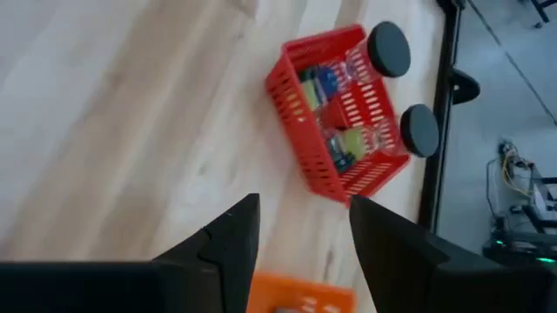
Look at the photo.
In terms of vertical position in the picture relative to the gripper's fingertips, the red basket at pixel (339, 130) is further up.
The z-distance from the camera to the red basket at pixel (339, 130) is 11.8in.
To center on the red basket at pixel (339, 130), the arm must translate right.
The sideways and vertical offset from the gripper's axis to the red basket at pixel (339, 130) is 2.1in to the right and 0.9in down.
